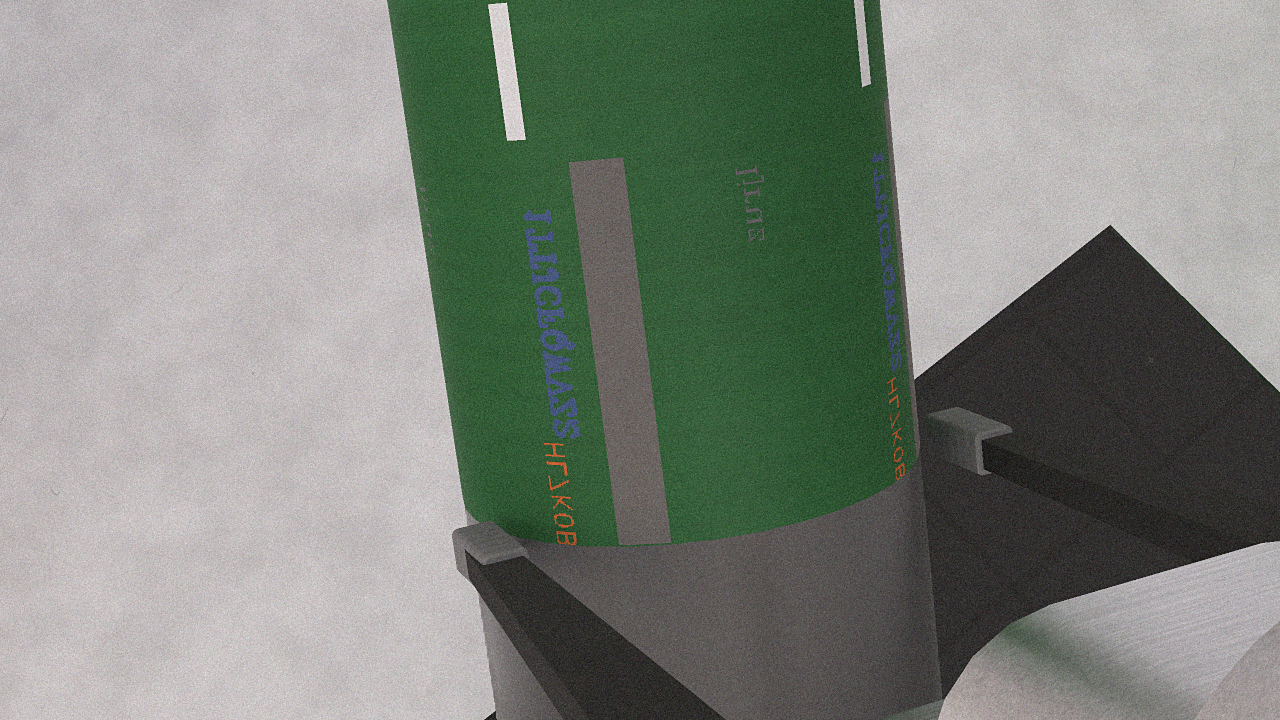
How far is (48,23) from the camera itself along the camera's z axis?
1.418 meters

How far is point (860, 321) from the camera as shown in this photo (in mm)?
330

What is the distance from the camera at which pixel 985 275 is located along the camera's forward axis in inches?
52.62

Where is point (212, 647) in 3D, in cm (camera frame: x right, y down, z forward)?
(-27.8, 18.7, 123.7)

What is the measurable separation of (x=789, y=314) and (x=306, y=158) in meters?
1.095

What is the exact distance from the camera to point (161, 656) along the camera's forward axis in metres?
1.235

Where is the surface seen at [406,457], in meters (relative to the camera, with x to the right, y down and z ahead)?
(-0.158, 0.066, 1.287)

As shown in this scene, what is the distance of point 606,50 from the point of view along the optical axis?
12.00 inches

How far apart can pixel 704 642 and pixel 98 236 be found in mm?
1103

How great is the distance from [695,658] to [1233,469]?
0.803 ft

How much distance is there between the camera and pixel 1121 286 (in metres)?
0.541

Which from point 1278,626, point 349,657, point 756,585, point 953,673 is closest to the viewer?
point 1278,626

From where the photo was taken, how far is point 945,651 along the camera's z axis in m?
0.501

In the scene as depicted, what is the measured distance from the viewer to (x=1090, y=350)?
0.534m

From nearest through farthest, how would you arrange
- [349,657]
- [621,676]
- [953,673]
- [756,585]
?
1. [621,676]
2. [756,585]
3. [953,673]
4. [349,657]

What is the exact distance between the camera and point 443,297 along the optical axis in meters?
0.340

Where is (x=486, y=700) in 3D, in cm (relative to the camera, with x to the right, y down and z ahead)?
(-9.9, 21.9, 122.4)

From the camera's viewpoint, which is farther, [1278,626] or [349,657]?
[349,657]

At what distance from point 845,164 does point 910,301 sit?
101.7 cm

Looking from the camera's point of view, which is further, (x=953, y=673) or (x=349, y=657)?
(x=349, y=657)

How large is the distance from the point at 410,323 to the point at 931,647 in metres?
0.990

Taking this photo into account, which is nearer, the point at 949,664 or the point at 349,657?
the point at 949,664

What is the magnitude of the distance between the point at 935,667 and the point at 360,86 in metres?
1.096
